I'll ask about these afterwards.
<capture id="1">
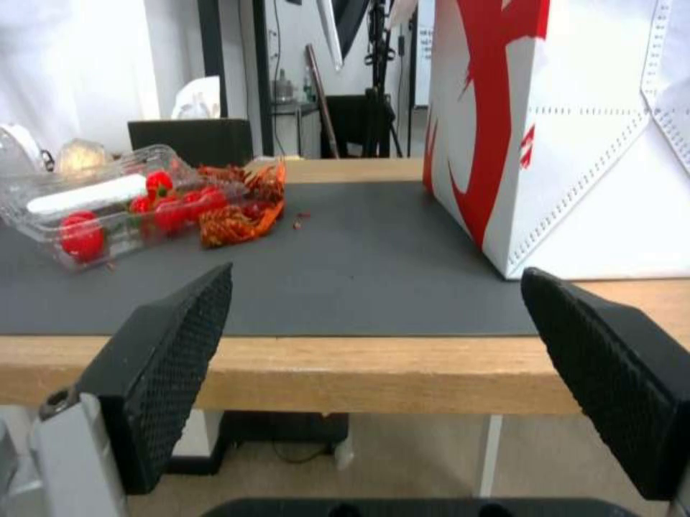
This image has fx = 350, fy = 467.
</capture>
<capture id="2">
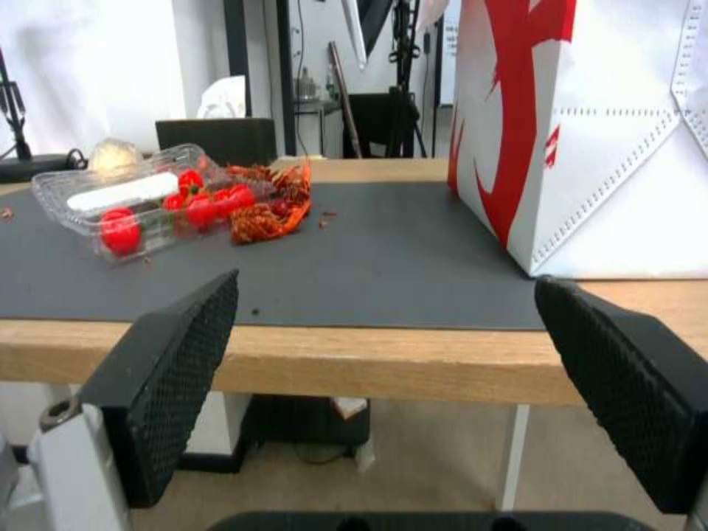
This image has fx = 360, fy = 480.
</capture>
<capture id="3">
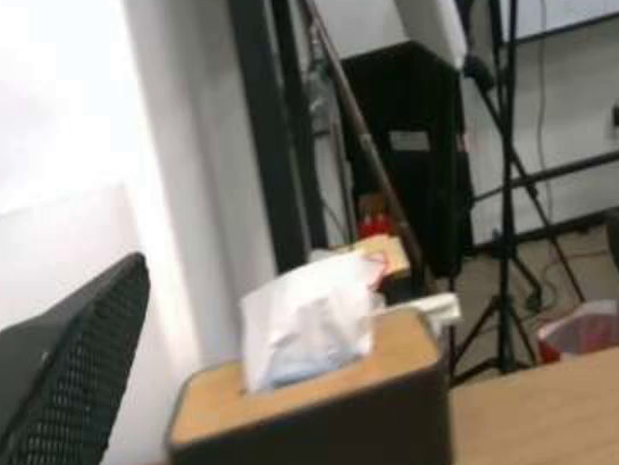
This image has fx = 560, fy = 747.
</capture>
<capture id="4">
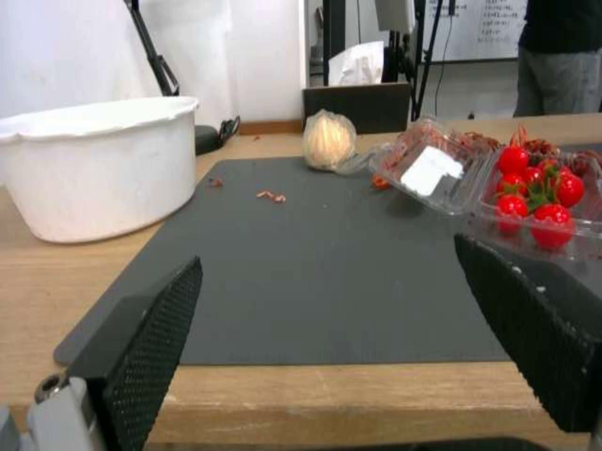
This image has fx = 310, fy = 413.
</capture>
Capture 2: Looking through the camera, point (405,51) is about 1871 millimeters away.
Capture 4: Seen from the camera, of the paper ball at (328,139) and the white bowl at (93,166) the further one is the paper ball.
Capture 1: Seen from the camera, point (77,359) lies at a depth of 208 millimeters.
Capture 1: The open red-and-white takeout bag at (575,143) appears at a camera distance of 244 millimeters.
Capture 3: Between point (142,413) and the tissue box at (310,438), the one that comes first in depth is the tissue box at (310,438).
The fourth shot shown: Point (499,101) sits 2643 millimeters from the camera.
